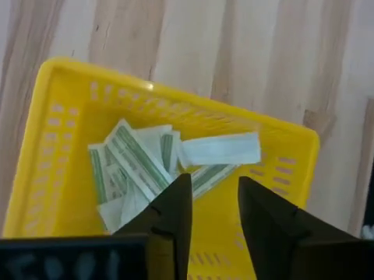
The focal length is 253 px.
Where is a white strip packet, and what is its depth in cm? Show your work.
Pixel: (218, 148)
Endpoints: (218, 136), (221, 164)
Size in pixels = sqrt((221 - 218)^2 + (164 - 136)^2) = 28 px
Real size ≈ 2.0 cm
Distance = focal length * real size / size in pixels = 253 * 2.0 / 28 = 18.1 cm
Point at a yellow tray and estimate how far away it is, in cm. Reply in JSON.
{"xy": [61, 86], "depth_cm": 11.4}
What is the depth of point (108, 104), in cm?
15.7
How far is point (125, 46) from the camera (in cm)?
16.5
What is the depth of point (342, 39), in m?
0.226
